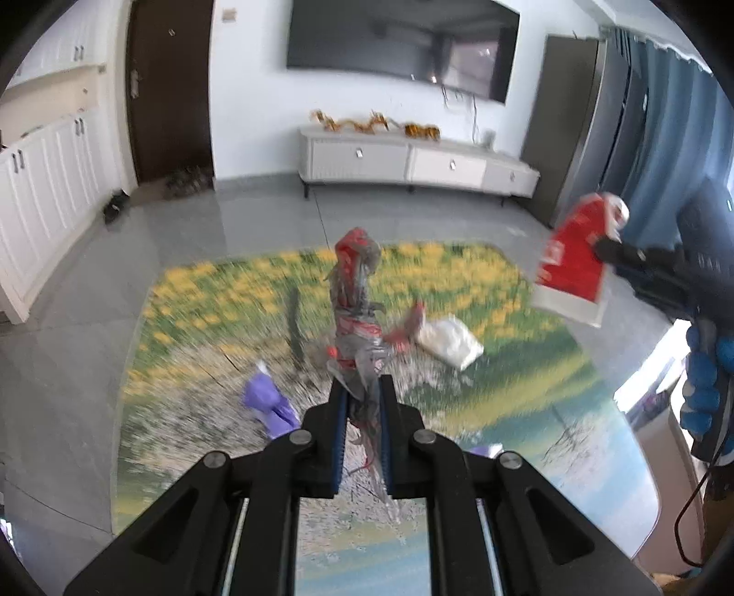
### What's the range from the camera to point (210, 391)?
about 0.24 m

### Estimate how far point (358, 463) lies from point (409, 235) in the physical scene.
about 1.34 m

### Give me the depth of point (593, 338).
about 1.04 m

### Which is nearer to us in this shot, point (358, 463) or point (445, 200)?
point (358, 463)

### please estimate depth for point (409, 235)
about 1.42 m

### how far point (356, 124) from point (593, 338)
about 1.82 m

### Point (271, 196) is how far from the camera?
about 1.61 m

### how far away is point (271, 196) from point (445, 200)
about 1.19 m

